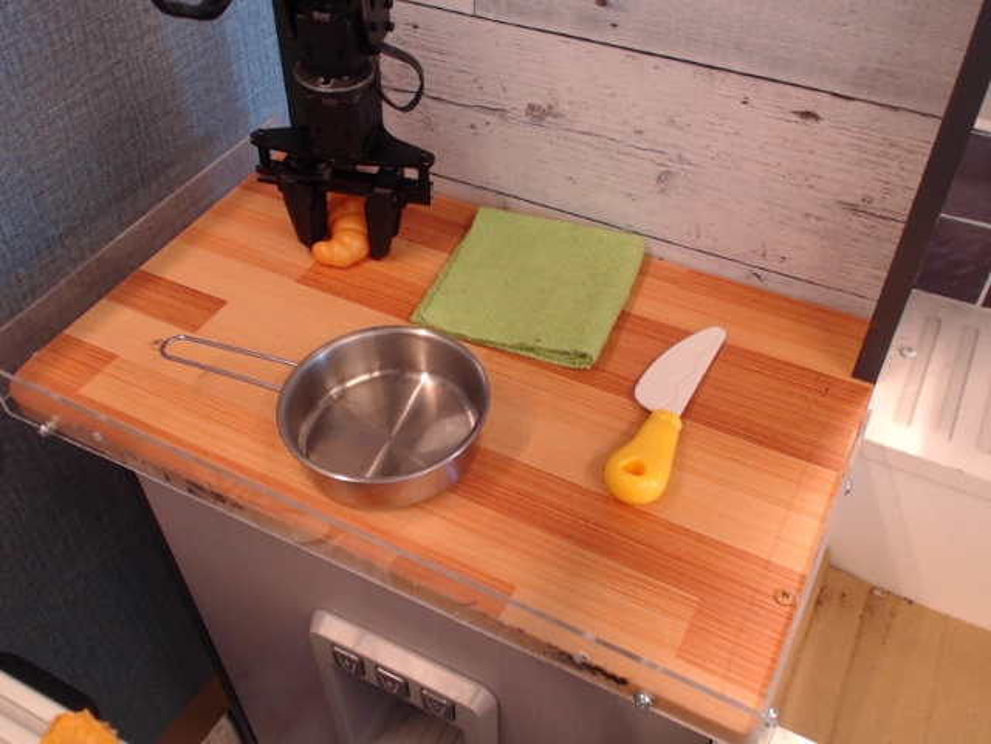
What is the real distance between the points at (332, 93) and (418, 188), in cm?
7.3
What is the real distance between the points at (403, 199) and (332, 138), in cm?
5.2
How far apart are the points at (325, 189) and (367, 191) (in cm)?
2.9
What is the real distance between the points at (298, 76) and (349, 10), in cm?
4.4
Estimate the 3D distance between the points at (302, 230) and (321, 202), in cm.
2.5
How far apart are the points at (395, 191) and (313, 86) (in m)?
0.075
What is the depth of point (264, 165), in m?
0.540
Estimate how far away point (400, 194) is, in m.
0.529
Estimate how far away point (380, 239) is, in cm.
54.3
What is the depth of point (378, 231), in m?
0.539
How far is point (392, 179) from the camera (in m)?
0.523
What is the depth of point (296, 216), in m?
0.546
